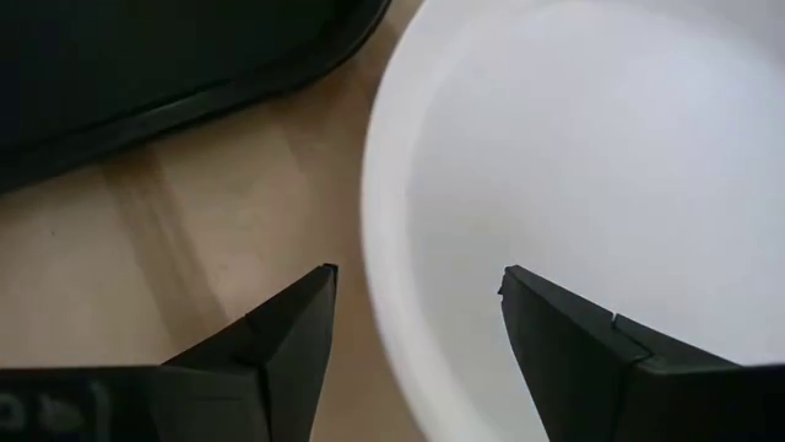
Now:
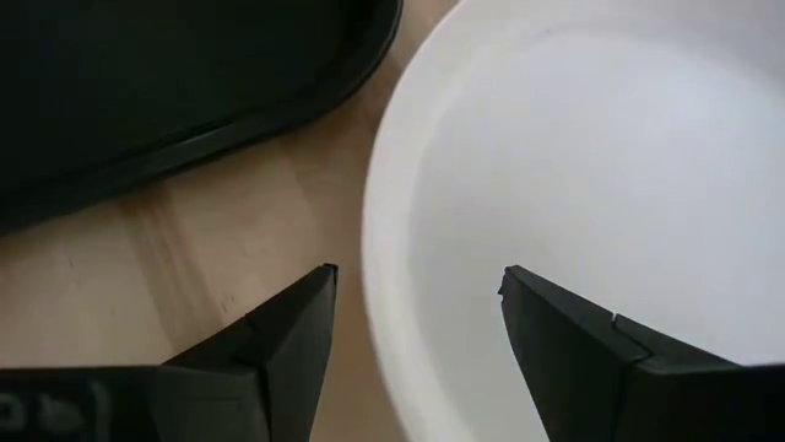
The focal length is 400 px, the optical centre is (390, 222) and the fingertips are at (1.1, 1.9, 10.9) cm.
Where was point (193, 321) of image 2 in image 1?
[189, 299]
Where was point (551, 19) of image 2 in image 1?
out of view
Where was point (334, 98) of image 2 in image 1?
[322, 67]
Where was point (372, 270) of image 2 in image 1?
[373, 259]
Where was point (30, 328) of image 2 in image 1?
[14, 303]
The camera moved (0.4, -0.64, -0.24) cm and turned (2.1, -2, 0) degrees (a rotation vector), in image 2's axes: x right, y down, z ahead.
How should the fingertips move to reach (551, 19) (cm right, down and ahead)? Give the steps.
Same point in image 1: out of view, so can't triangulate
Depth by eye ≈ 19.3 cm
Right of the camera ≈ 7.9 cm
Down from the camera ≈ -9.9 cm
From the fingertips = (right, down, depth) − fingertips = (7.9, -9.9, 19.3) − (1.1, 1.9, 10.9) = (6.8, -11.8, 8.4) cm
Between the fingers? no
